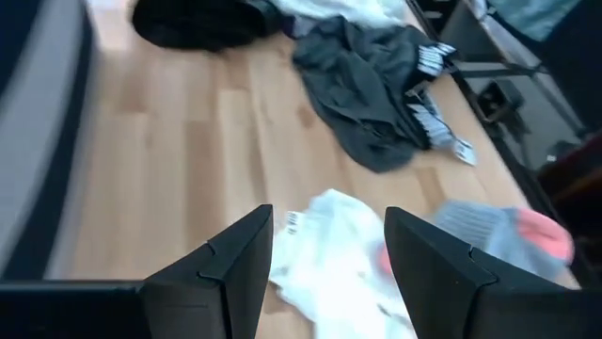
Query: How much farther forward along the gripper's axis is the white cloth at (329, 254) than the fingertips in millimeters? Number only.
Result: 148
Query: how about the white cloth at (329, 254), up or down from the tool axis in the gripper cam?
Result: down
